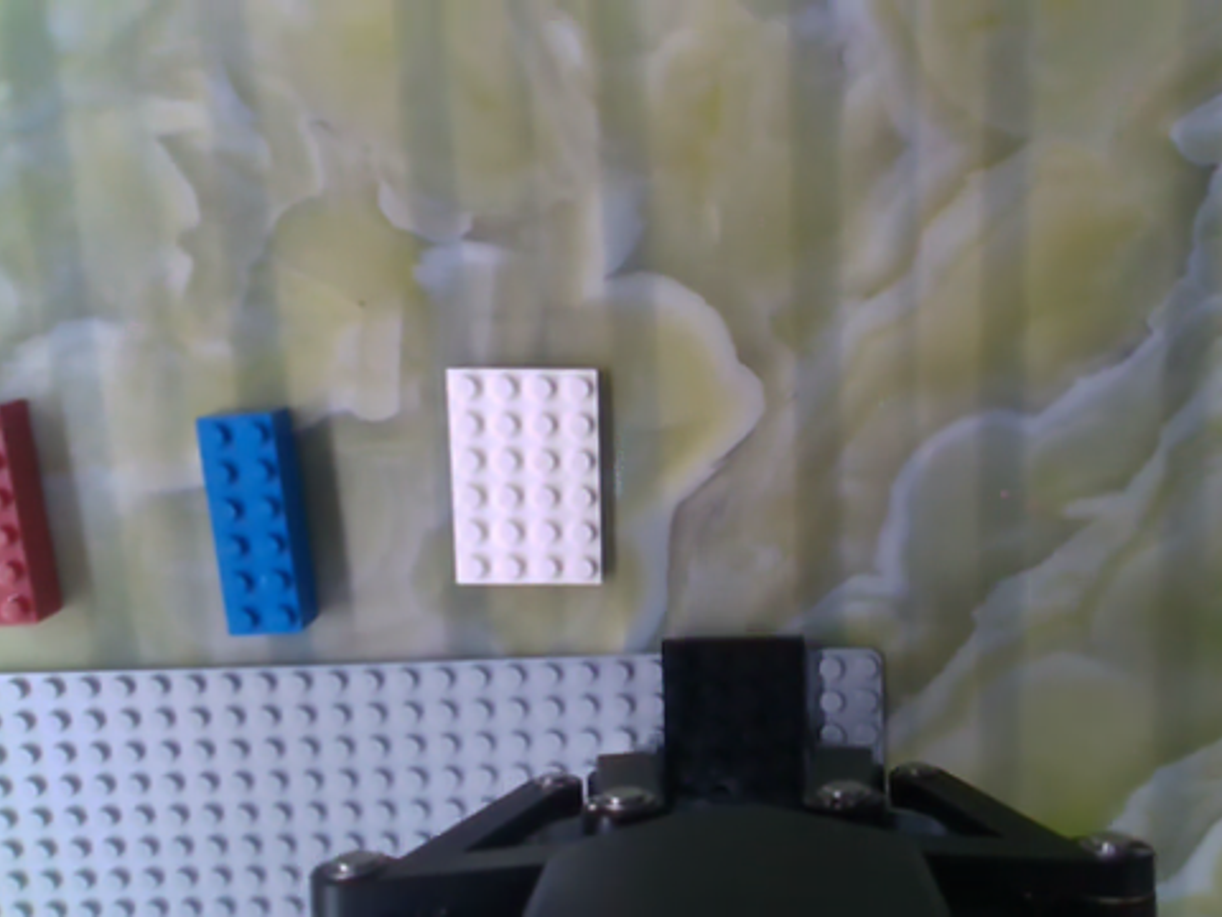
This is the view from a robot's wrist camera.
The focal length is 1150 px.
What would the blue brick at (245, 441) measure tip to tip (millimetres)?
close to 47 millimetres

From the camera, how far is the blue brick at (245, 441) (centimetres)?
It's 23.8 centimetres away.

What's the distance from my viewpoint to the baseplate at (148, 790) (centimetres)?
Depth: 26.4 centimetres.

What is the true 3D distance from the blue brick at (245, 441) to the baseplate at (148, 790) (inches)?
About 3.5 inches.

